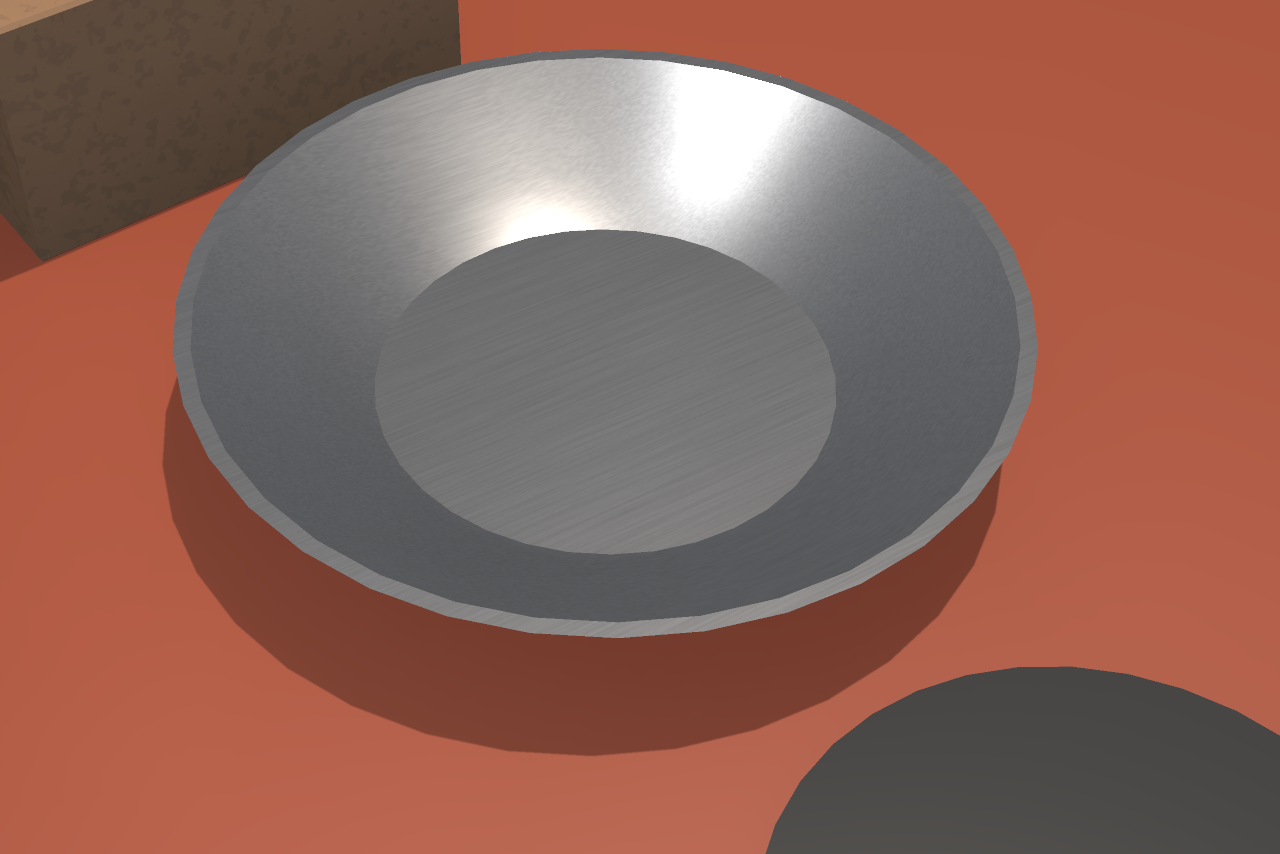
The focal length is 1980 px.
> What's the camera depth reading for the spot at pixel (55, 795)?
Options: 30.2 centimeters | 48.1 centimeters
30.2 centimeters
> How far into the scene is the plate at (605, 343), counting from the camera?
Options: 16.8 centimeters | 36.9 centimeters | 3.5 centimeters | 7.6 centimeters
36.9 centimeters
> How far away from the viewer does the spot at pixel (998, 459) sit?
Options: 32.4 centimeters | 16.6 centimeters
32.4 centimeters
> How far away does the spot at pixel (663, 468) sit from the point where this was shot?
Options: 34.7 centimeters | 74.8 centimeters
34.7 centimeters
